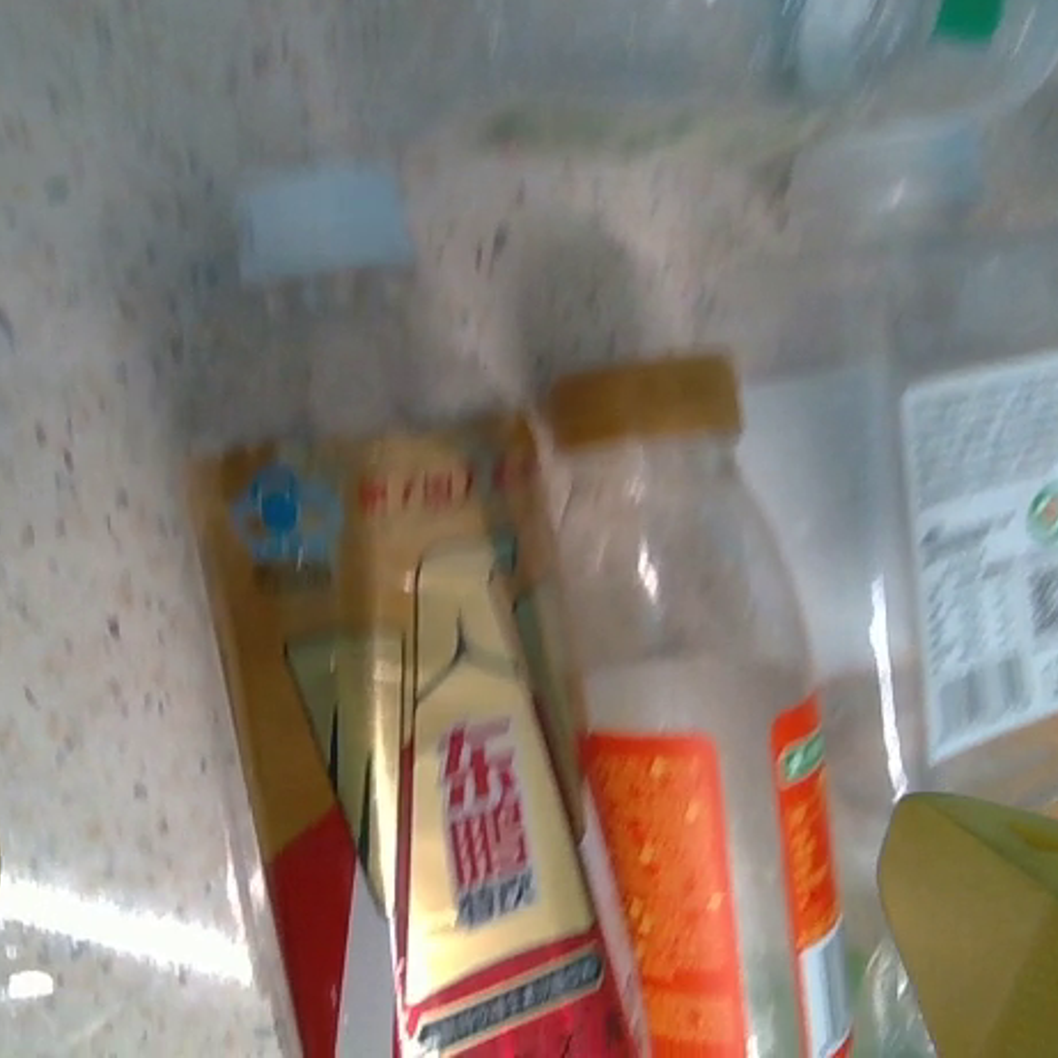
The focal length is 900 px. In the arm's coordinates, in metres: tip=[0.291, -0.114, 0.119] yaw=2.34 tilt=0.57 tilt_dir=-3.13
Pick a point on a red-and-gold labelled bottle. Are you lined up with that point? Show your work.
Red-and-gold labelled bottle: at (455, 827)
Going straight down, the gripper lands at: (312, 710)
Error right in the image ≈ 0.021 m
Error up in the image ≈ -0.019 m
Image right, in the arm's axes = (cos(yaw), sin(yaw)) = (cos(2.34), sin(2.34)) = (-0.696, 0.718)
Image up, in the arm's axes = (-sin(yaw), cos(yaw)) = (-0.718, -0.696)
Move = error right × image right + error up × image up = 0.021 × (-0.696, 0.718) + (-0.019) × (-0.718, -0.696) = (-0.001, 0.028) m
Goal = tip + move = (0.291, -0.114) + (-0.001, 0.028) = (0.290, -0.086) m
Distance to move = √((-0.001)² + 0.028²) = 0.028 m
Lined up (within 0.02 m)? 0.028 ≥ 0.02, so no
